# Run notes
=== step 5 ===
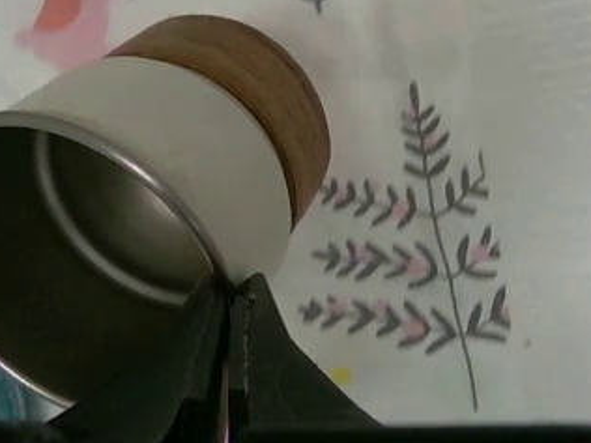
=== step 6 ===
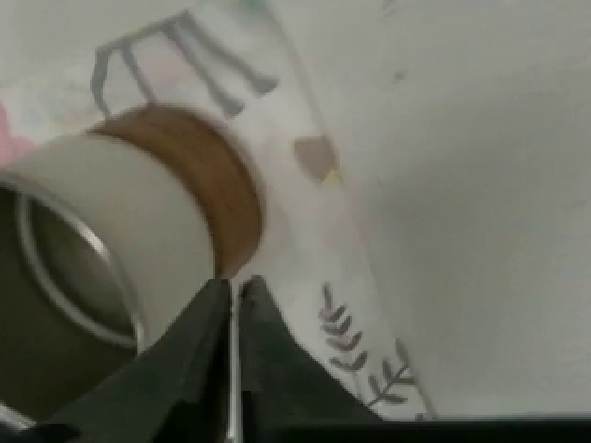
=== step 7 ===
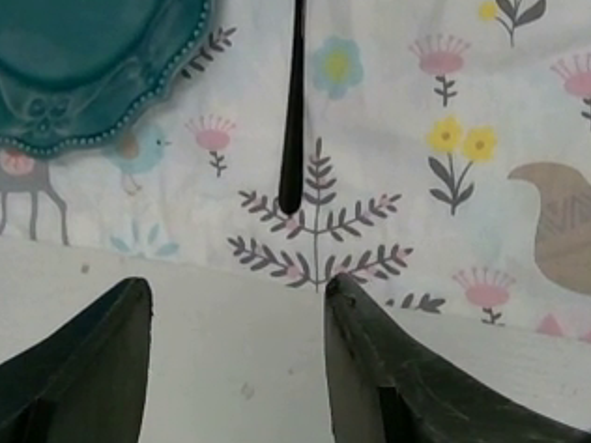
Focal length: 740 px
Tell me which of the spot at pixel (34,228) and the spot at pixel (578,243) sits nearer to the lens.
spot at pixel (578,243)
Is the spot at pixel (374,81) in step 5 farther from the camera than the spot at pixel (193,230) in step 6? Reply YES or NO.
YES.
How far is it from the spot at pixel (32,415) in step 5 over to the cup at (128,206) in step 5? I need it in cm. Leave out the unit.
16.6
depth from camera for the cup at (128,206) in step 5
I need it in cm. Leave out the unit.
18.3
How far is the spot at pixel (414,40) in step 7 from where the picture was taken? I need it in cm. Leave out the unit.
30.6
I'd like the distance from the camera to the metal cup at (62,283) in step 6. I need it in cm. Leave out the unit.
22.5
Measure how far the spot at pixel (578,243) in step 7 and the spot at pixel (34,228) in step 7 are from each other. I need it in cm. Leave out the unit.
27.2
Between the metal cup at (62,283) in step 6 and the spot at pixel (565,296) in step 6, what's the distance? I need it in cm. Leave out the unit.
15.0
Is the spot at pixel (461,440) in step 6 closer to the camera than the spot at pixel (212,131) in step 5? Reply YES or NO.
YES.
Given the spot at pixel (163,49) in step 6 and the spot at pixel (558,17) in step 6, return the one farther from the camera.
spot at pixel (163,49) in step 6
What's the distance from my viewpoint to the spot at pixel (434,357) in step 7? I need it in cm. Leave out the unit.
10.1
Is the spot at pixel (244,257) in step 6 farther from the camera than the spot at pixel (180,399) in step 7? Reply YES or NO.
NO.
